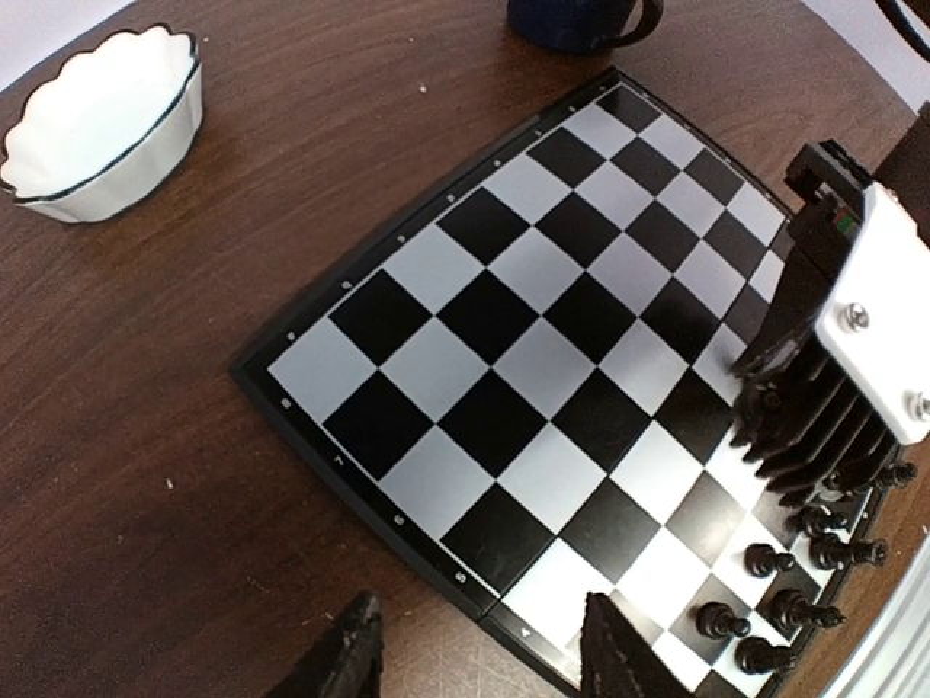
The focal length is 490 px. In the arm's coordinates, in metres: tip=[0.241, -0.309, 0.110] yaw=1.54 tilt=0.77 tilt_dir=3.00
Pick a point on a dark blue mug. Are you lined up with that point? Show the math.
Dark blue mug: pixel (560, 25)
Spot straight below the gripper: (459, 579)
Gap right in the picture: about 0.055 m
Gap up in the picture: about 0.307 m
Picture right, in the arm's axes = (cos(yaw), sin(yaw)) = (cos(1.54), sin(1.54)) = (0.031, 1.000)
Picture up, in the arm's axes = (-sin(yaw), cos(yaw)) = (-1.000, 0.031)
Move = gap right * picture right + gap up * picture up = 0.055 * (0.031, 1.000) + 0.307 * (-1.000, 0.031) = (-0.305, 0.065) m
New position = tip + move = (0.241, -0.309) + (-0.305, 0.065) = (-0.064, -0.244) m
Length of the move = sqrt((-0.305)^2 + 0.065^2) = 0.312 m
Lined up (within 0.02 m)? 0.312 >= 0.02, so no
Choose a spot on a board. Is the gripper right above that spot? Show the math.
Board: pixel (504, 381)
Spot straight below the gripper: (459, 579)
Gap right in the picture: about 0.017 m
Gap up in the picture: about 0.078 m
Picture right, in the arm's axes = (cos(yaw), sin(yaw)) = (cos(1.54), sin(1.54)) = (0.031, 1.000)
Picture up, in the arm's axes = (-sin(yaw), cos(yaw)) = (-1.000, 0.031)
Move = gap right * picture right + gap up * picture up = 0.017 * (0.031, 1.000) + 0.078 * (-1.000, 0.031) = (-0.077, 0.019) m
New position = tip + move = (0.241, -0.309) + (-0.077, 0.019) = (0.164, -0.290) m
Length of the move = sqrt((-0.077)^2 + 0.019^2) = 0.079 m
Lined up (within 0.02 m)? 0.079 >= 0.02, so no
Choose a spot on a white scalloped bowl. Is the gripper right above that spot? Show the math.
White scalloped bowl: pixel (98, 137)
Spot straight below the gripper: (459, 579)
Gap right in the picture: about -0.237 m
Gap up in the picture: about 0.226 m
Picture right, in the arm's axes = (cos(yaw), sin(yaw)) = (cos(1.54), sin(1.54)) = (0.031, 1.000)
Picture up, in the arm's axes = (-sin(yaw), cos(yaw)) = (-1.000, 0.031)
Move = gap right * picture right + gap up * picture up = -0.237 * (0.031, 1.000) + 0.226 * (-1.000, 0.031) = (-0.233, -0.230) m
New position = tip + move = (0.241, -0.309) + (-0.233, -0.230) = (0.008, -0.539) m
Length of the move = sqrt((-0.233)^2 + (-0.230)^2) = 0.327 m
Lined up (within 0.02 m)? 0.327 >= 0.02, so no
